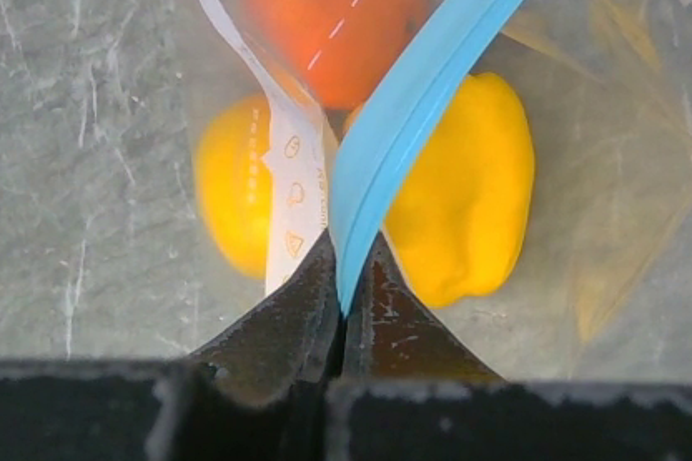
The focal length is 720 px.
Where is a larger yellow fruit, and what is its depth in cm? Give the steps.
Position in the image: (230, 170)
Edges: (231, 107), (234, 267)
Size in the image = sqrt((234 - 231)^2 + (267 - 107)^2) = 160 px
True size ≈ 6.5 cm
Distance from the camera = focal length * true size / size in the image = 720 * 6.5 / 160 = 29.2 cm
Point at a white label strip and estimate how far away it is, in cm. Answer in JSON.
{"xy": [293, 158], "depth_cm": 27.6}
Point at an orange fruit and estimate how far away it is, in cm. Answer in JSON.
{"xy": [351, 29], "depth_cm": 29.2}
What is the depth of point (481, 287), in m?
0.288
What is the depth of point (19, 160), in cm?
37.0
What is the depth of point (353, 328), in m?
0.092
